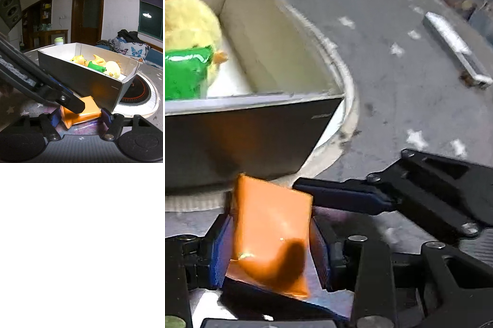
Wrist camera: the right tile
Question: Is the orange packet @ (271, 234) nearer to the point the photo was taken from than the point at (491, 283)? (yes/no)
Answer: No.

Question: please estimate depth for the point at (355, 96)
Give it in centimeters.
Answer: About 31.9 cm.

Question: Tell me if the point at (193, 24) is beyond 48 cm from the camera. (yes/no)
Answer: No.

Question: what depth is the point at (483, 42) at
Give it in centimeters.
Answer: About 63.6 cm.

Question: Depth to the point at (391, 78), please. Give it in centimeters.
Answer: About 37.1 cm.

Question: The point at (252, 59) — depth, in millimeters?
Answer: About 269 mm.

